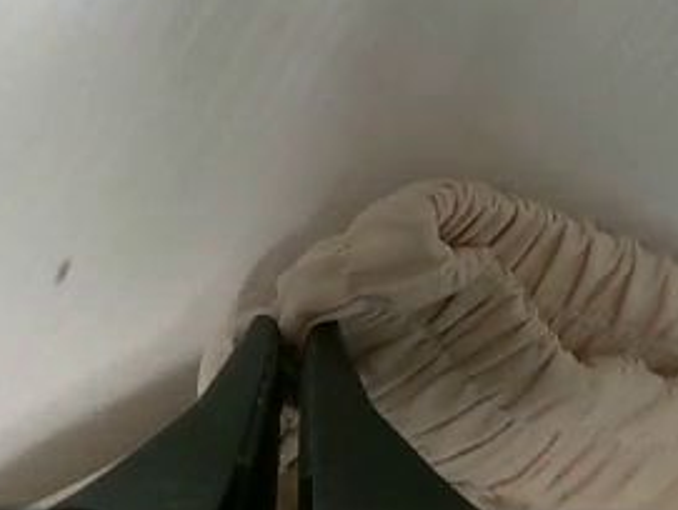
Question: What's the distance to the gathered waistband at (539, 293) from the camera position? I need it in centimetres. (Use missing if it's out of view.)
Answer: approximately 15.8 cm

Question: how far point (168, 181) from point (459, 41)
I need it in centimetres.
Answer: approximately 4.9 cm

